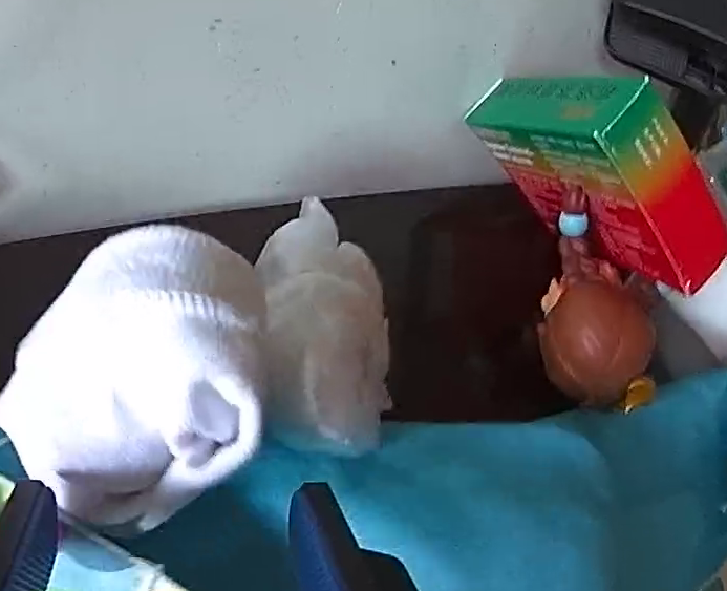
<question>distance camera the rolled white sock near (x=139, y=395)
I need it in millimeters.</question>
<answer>Estimated at 106 millimeters.</answer>
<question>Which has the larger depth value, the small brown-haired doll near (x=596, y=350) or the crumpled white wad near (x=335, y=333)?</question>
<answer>The small brown-haired doll is further.</answer>
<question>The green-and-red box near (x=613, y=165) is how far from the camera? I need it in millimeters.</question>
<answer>The green-and-red box near (x=613, y=165) sits about 193 millimeters away.</answer>
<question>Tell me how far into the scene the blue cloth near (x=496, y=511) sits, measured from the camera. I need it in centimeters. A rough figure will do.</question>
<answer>Roughly 15 centimeters from the viewpoint.</answer>
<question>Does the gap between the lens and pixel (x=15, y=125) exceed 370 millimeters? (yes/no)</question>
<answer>No.</answer>
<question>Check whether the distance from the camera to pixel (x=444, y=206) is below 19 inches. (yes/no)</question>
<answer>Yes.</answer>
